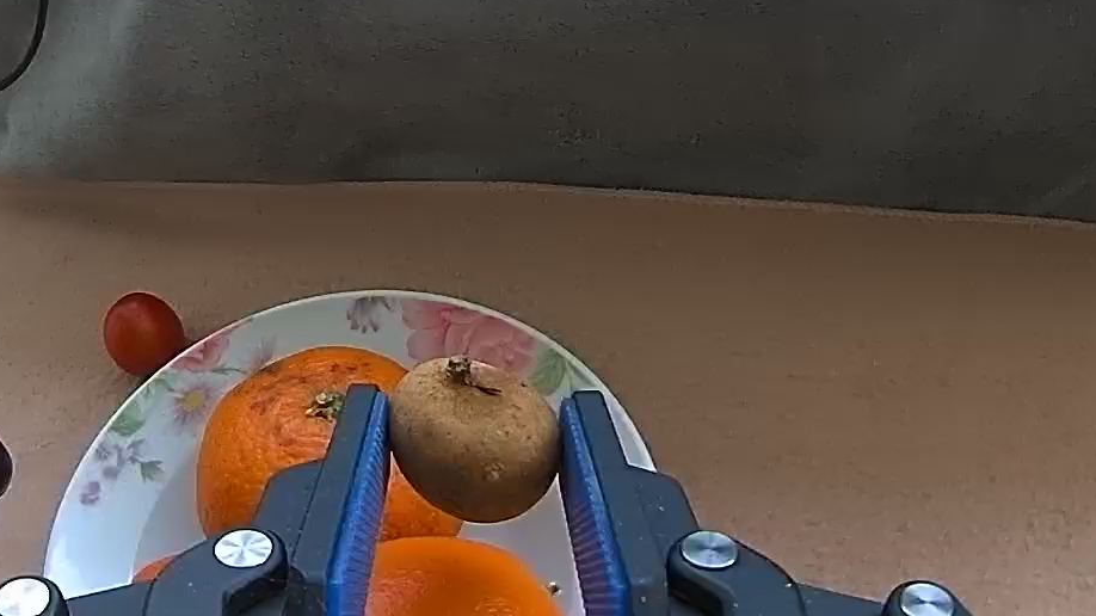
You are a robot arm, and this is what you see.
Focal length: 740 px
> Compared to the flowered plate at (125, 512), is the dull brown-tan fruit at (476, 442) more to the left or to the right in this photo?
Right
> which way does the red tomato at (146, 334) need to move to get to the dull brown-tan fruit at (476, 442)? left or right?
Right
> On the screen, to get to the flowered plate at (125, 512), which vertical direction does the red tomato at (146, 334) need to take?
Down
